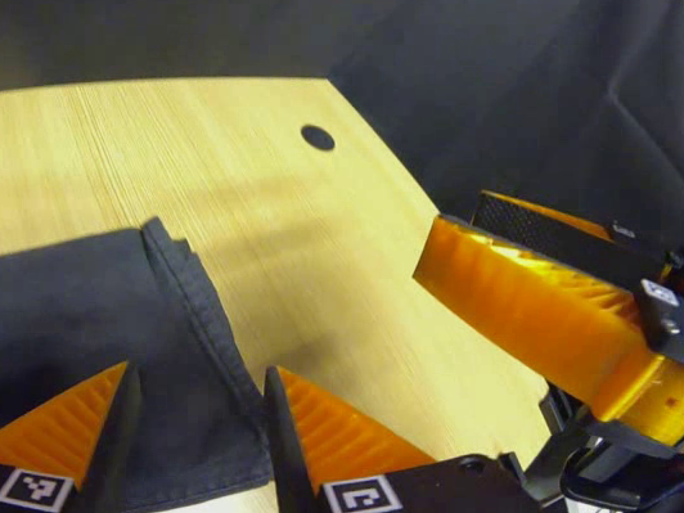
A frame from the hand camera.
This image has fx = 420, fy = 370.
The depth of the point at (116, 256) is 30 cm.
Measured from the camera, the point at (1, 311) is 22 cm away.
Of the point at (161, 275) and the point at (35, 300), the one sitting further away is the point at (161, 275).
